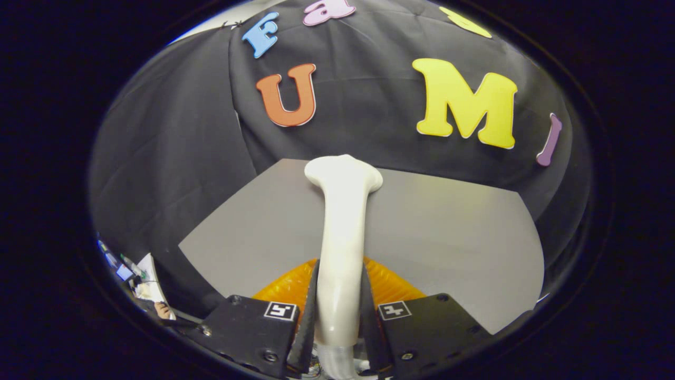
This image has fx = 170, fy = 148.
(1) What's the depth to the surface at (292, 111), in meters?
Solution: 0.539 m
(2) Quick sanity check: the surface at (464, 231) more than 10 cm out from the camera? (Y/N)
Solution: Y
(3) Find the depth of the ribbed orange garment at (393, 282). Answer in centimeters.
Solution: 9.7 cm
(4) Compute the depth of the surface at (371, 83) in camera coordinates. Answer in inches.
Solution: 15.6 in
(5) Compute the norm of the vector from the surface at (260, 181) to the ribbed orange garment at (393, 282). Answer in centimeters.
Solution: 29.4 cm
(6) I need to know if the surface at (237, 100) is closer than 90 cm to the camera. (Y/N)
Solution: Y
